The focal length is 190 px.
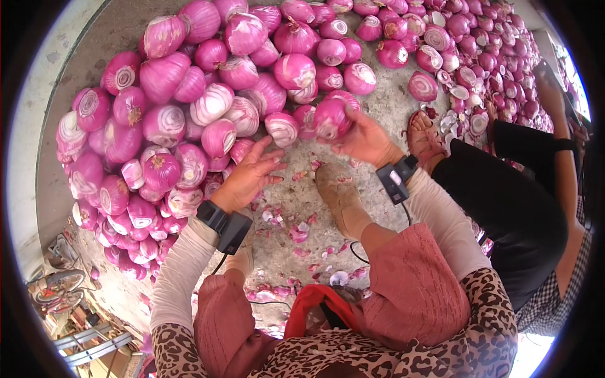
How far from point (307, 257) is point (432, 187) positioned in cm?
41.9

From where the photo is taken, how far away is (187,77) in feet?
0.768

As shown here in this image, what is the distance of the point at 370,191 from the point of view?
1.711 ft

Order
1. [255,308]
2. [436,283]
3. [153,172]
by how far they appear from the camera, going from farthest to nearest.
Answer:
[255,308]
[153,172]
[436,283]

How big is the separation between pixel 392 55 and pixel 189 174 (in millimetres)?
526

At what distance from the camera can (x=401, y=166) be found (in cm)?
31.5

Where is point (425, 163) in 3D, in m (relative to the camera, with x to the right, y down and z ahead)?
(0.336, -0.056, 0.457)

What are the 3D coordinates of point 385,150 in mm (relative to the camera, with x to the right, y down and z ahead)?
(145, -61, 321)

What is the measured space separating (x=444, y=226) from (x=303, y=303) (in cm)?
31.5

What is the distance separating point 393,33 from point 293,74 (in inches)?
11.45

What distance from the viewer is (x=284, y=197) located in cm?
51.2

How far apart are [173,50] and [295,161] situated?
1.234 feet

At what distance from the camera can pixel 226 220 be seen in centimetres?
28.9

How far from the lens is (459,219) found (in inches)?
9.85

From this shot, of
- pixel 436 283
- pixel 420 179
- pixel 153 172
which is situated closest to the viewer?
pixel 436 283

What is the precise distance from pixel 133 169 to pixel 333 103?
393 mm

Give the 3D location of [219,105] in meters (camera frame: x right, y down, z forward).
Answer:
(-0.147, -0.138, 0.298)

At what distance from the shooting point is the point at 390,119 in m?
0.471

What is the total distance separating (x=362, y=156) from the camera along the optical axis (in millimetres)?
355

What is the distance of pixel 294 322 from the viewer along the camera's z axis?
31.4 centimetres

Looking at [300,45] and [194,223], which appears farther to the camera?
[300,45]

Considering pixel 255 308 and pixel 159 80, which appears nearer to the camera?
pixel 159 80
